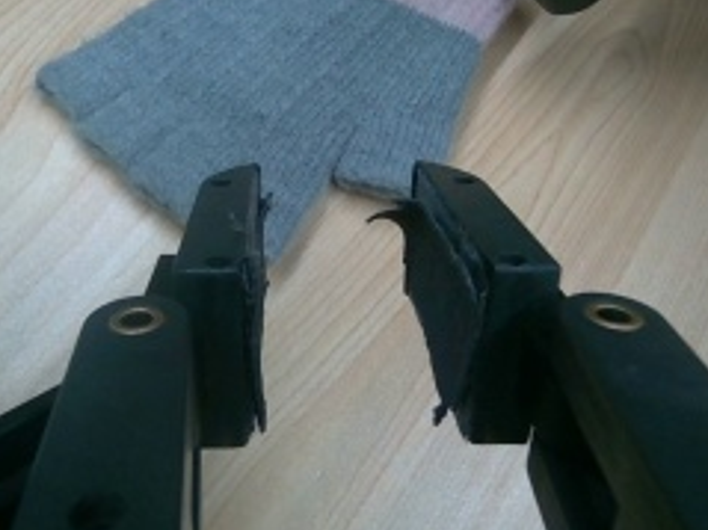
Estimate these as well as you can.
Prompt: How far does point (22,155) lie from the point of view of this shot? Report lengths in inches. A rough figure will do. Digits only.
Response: 7

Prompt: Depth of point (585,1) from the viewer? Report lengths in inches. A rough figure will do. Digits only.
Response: 8

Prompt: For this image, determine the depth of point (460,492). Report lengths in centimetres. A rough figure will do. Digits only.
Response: 16

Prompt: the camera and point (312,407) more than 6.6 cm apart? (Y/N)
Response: Y

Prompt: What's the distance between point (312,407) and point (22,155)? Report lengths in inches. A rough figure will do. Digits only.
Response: 4

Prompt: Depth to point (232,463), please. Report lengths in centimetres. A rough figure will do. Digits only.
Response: 15

